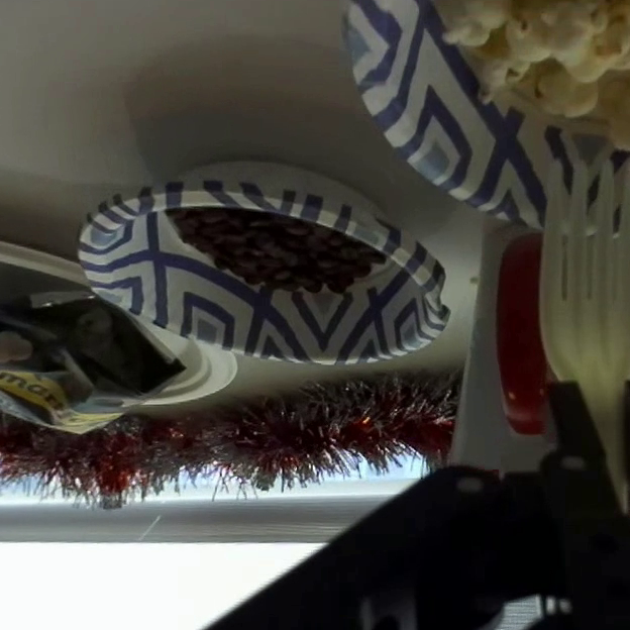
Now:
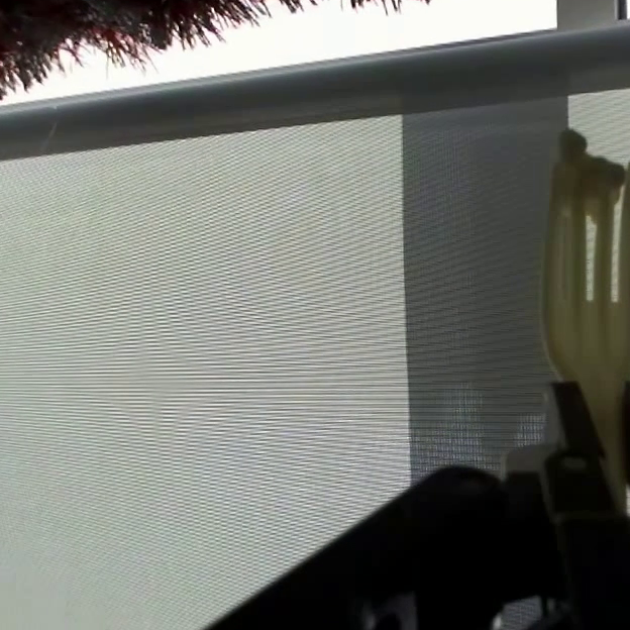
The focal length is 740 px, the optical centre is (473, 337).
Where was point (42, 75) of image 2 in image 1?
[161, 491]
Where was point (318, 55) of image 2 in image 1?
[398, 482]
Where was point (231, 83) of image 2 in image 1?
[319, 499]
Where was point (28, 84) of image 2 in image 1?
[146, 496]
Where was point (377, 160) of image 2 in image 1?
hidden
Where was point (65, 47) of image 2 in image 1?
[184, 474]
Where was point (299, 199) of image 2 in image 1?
hidden
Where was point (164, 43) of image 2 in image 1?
[267, 484]
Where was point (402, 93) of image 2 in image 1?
hidden
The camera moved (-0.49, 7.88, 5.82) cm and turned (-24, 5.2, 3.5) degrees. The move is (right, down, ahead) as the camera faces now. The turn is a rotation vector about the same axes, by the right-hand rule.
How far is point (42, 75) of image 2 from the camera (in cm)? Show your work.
Same point in image 1: (161, 491)
Lens distortion: small
With the camera's turn undone = (161, 491) rotated by (24, -5.2, -3.5) degrees = (80, 198)
Disparity in y = 198 - 75 = 123 px
Pixels from centre = 198 - 337 = -139 px
Depth = (focal length * move down - pixels from centre * move ahead) / disparity = (740 * 7.88 - (-139) * 5.82) / 123 = (5831.2 - (-808.98)) / 123 = 6640.18 / 123 = 54.0 cm
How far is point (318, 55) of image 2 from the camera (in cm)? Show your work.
Same point in image 1: (398, 482)
Lens distortion: small
With the camera's turn undone = (398, 482) rotated by (24, -5.2, -3.5) degrees = (327, 174)
Disparity in y = 174 - 55 = 119 px
Pixels from centre = 174 - 337 = -163 px
Depth = (focal length * move down - pixels from centre * move ahead) / disparity = (740 * 7.88 - (-163) * 5.82) / 119 = (5831.2 - (-948.66)) / 119 = 6779.86 / 119 = 57.0 cm
